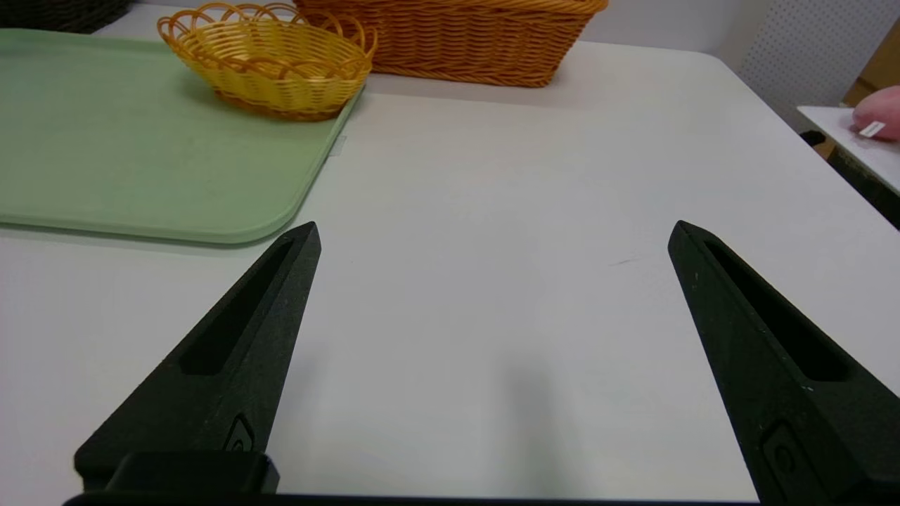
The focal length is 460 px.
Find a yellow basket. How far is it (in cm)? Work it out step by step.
Pixel: (283, 65)
Opposite edges: (163, 40), (366, 75)
Span in the image = √((366 - 163)² + (75 - 40)²) = 206 px
Physical span ≈ 15.2 cm
Depth = focal length · physical span / span in the image = 460 · 15.2 / 206 = 33.9 cm
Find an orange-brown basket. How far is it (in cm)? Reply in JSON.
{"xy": [476, 41], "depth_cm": 40.9}
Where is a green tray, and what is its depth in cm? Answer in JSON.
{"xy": [136, 159], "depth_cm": 31.2}
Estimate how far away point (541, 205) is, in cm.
30.4
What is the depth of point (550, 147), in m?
0.36
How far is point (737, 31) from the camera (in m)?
0.55
